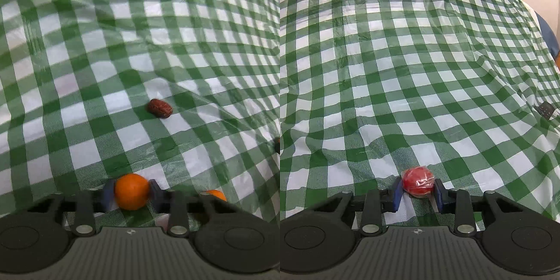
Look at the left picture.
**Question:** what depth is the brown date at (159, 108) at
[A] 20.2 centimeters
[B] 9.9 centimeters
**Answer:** A

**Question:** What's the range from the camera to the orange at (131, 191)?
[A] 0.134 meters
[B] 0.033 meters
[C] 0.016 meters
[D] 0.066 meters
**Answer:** A

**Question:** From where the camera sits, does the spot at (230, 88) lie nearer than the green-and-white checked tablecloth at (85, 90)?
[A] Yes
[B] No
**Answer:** B

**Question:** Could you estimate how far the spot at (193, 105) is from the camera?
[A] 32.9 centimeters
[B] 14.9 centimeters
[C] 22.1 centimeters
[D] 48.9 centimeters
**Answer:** C

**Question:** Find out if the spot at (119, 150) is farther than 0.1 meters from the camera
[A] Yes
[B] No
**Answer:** A

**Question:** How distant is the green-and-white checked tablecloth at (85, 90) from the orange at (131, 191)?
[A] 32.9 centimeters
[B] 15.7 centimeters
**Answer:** B

